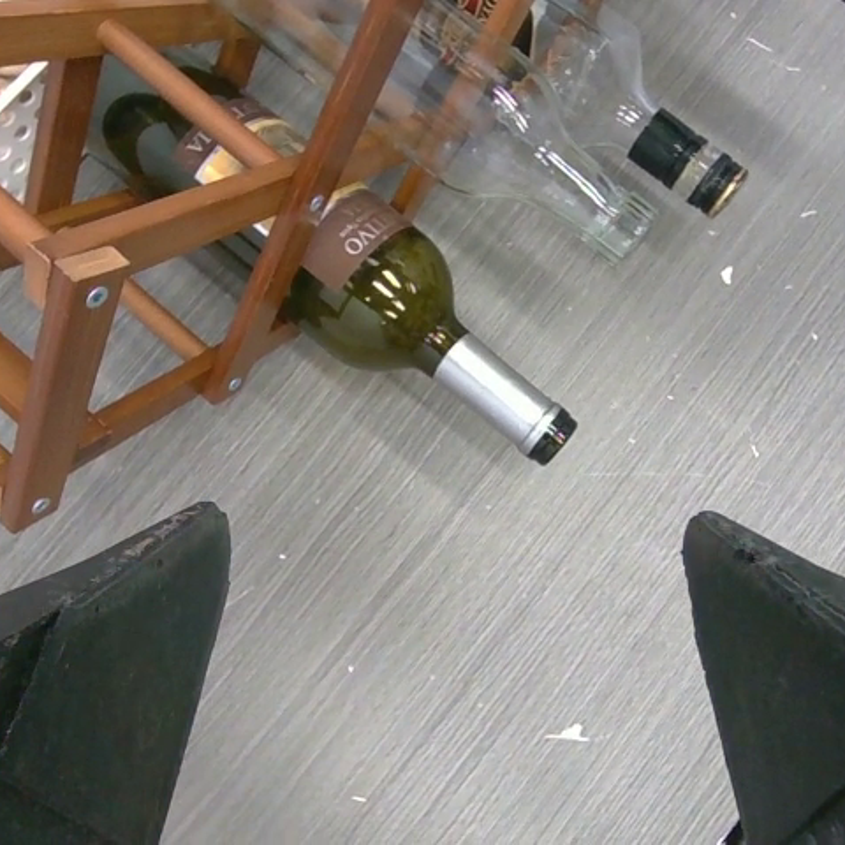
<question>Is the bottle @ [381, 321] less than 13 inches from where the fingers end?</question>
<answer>Yep.</answer>
